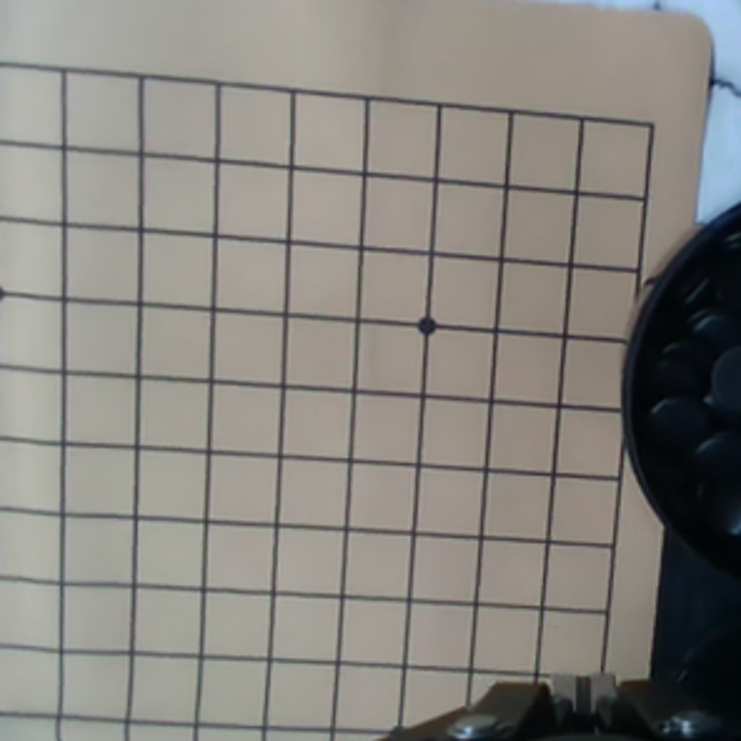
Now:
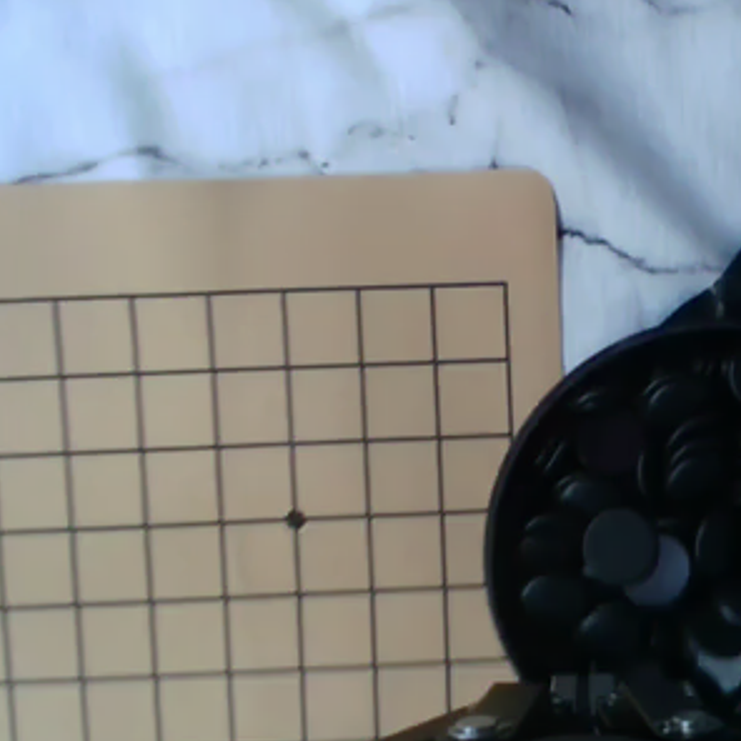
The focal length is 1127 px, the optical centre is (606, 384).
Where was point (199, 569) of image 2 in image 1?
[332, 362]
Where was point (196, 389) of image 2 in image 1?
[347, 190]
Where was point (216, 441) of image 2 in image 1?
[360, 243]
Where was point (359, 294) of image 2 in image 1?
[512, 117]
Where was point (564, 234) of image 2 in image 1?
[715, 83]
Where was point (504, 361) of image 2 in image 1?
[641, 200]
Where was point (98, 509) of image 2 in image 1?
[241, 293]
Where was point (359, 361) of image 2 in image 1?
[504, 183]
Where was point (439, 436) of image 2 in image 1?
[571, 264]
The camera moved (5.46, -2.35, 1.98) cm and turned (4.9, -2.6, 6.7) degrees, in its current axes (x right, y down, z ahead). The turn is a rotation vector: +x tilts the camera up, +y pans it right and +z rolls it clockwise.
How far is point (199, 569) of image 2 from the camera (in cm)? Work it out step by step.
Same point in image 1: (332, 362)
Lens distortion: small
With the camera's turn undone = (332, 362) rotated by (-4.9, 2.6, -6.7) degrees = (390, 487)
Parallax in x = 390 - 199 = 191 px
Pixels from centre = 390 - 606 = -216 px
Depth = (focal length × move right - pixels from centre × move ahead) / parallax = (1127 × 5.46 - (-216) × 1.98) / 191 = (6153.42 - (-427.68)) / 191 = 6581.1 / 191 = 34.5 cm
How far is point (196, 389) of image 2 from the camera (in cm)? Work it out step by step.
Same point in image 1: (347, 190)
Lens distortion: small
With the camera's turn undone = (347, 190) rotated by (-4.9, 2.6, -6.7) degrees = (388, 317)
Parallax in x = 388 - 196 = 192 px
Pixels from centre = 388 - 606 = -218 px
Depth = (focal length × move right - pixels from centre × move ahead) / parallax = (1127 × 5.46 - (-218) × 1.98) / 192 = (6153.42 - (-431.64)) / 192 = 6585.06 / 192 = 34.3 cm
